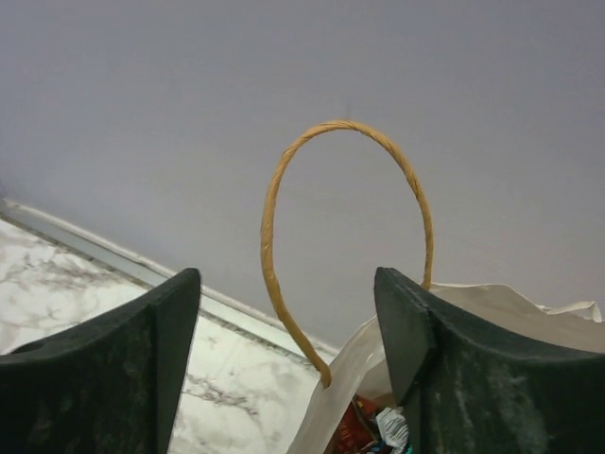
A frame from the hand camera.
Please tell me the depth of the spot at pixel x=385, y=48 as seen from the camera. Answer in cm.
20.2
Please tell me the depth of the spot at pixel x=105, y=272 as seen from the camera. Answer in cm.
54.1
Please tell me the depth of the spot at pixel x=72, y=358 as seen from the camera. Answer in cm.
6.5
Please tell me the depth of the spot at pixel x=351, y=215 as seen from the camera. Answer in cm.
30.4
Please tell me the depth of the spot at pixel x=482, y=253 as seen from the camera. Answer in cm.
27.2
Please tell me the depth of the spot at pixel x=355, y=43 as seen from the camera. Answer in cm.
20.7
